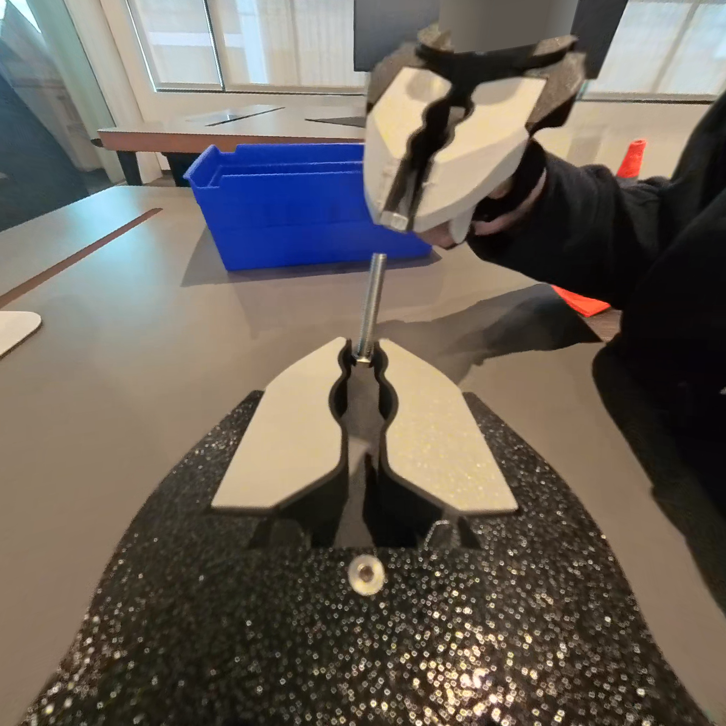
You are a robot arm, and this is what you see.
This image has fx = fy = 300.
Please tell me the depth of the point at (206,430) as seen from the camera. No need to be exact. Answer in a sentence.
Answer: It's 20 cm away.
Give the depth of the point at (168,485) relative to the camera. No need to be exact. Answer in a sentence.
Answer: That's 7 cm.
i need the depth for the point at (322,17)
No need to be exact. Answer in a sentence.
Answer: The point at (322,17) sits about 284 cm away.
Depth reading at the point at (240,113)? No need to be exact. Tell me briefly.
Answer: About 103 cm from the camera.
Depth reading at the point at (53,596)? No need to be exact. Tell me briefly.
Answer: 14 cm from the camera.
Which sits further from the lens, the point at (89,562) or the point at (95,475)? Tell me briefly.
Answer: The point at (95,475), I'd say.
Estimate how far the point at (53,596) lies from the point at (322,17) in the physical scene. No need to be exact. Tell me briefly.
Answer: About 429 cm, straight-line.
